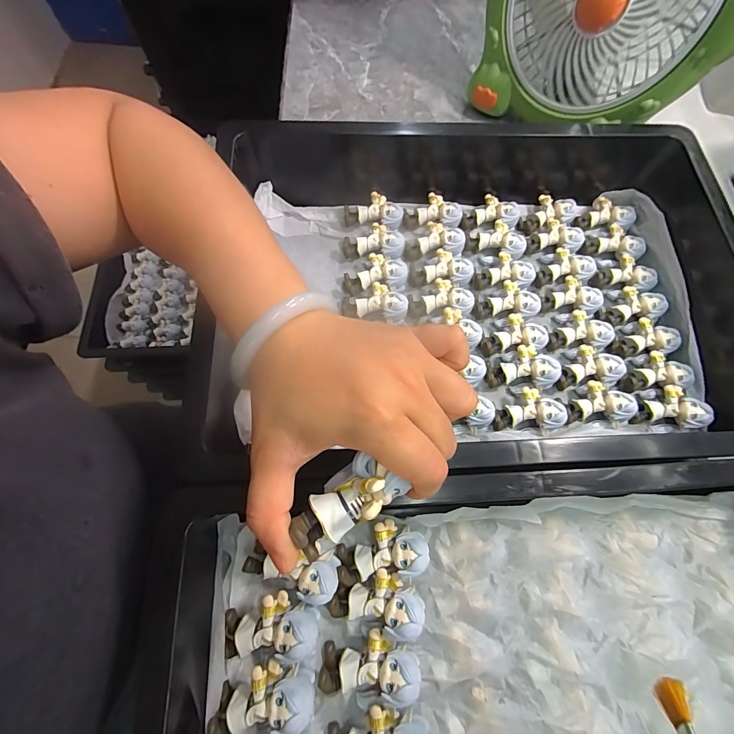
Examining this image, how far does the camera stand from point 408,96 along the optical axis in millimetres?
467

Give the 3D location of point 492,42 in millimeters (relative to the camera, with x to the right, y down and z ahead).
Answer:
(140, -362, 392)

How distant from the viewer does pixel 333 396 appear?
0.477 feet

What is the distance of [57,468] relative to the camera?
17.1 cm

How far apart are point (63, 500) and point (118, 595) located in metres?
0.074

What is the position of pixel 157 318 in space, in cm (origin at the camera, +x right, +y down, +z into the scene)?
(-45.1, -10.5, 75.7)

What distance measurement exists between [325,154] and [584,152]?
0.294m

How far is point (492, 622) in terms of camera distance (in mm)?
246

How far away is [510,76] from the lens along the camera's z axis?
40.6 centimetres

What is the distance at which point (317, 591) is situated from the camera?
226 millimetres

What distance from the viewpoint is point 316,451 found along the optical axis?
0.152 metres

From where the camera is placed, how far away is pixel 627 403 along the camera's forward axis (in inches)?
11.86

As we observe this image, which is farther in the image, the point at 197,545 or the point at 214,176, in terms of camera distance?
the point at 197,545

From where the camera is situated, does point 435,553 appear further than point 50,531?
Yes

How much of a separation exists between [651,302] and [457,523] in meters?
0.283

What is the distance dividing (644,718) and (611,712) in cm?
2.5

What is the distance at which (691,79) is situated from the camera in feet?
1.105

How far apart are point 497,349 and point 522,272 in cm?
8.5

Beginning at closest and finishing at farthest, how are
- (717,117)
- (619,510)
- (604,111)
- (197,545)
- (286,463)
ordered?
(286,463) < (197,545) < (619,510) < (604,111) < (717,117)

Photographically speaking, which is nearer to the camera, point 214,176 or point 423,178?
point 214,176

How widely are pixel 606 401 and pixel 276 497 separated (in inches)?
11.75

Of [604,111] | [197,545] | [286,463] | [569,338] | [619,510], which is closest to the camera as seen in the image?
[286,463]

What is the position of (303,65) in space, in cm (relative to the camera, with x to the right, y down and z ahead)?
(-8.5, -40.8, 47.5)
